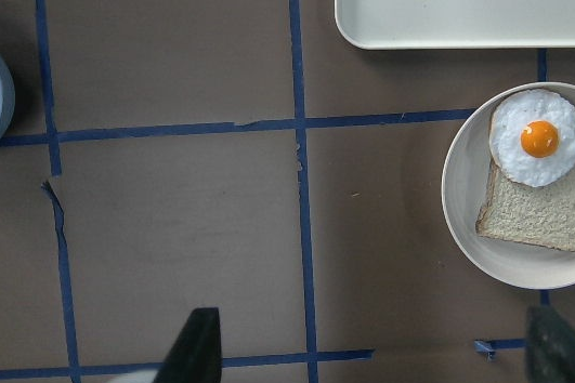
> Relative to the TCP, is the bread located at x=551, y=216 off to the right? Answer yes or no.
Yes.
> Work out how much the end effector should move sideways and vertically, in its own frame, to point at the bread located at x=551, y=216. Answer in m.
right: 0.203 / down: 0.052
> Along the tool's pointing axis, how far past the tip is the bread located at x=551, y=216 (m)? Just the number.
0.323
